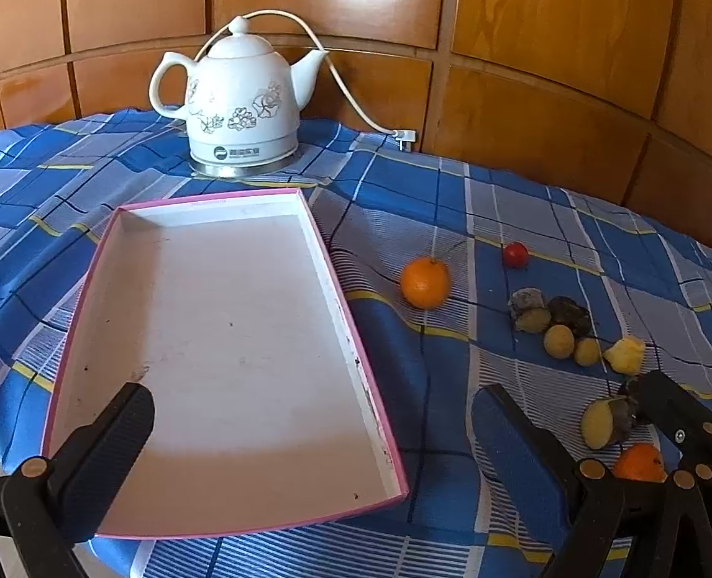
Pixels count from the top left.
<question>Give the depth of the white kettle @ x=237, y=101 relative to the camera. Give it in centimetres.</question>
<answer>Approx. 37.6 centimetres.</answer>
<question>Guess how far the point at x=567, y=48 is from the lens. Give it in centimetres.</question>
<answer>Approx. 41.9 centimetres.</answer>
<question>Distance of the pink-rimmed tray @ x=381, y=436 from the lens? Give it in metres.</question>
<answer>Approx. 0.189 metres.</answer>
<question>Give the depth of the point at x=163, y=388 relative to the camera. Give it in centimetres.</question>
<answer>Approx. 21.1 centimetres.</answer>
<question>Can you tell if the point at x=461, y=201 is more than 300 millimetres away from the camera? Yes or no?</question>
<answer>Yes.</answer>
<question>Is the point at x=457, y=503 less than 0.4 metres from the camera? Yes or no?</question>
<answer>Yes.</answer>
